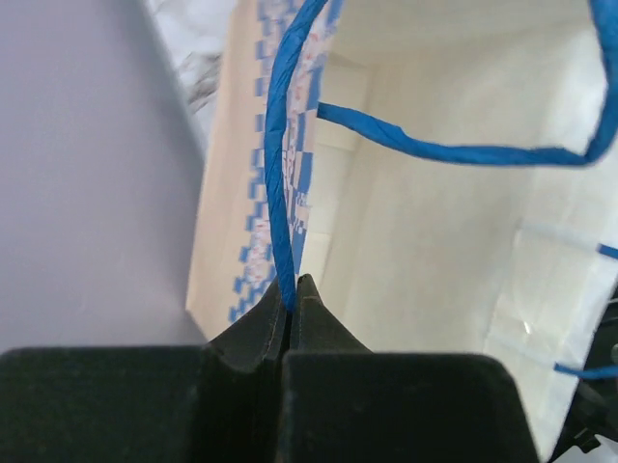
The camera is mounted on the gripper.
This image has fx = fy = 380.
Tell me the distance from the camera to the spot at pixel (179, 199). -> 0.452 meters
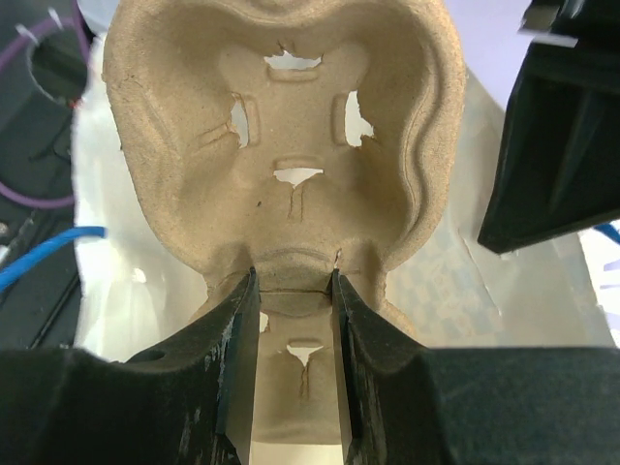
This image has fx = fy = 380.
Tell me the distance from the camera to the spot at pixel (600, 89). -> 0.114 meters
